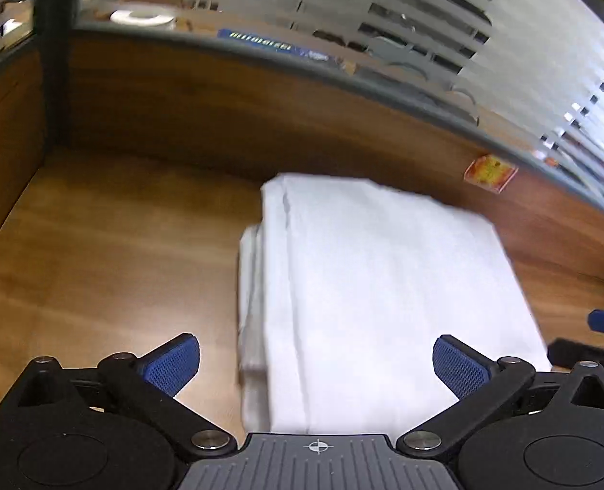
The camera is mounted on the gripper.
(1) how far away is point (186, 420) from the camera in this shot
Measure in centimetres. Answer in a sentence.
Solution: Point (186, 420) has a depth from the camera of 6.6 cm.
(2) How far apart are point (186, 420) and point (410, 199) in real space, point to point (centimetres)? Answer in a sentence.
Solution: Point (410, 199) lies at a distance from point (186, 420) of about 31.1 cm.
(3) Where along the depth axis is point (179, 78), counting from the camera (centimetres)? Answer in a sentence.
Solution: Looking through the camera, point (179, 78) is about 28.5 cm away.
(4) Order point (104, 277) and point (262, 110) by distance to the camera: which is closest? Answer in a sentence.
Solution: In this photo, of point (104, 277) and point (262, 110), the one closer to the camera is point (104, 277).
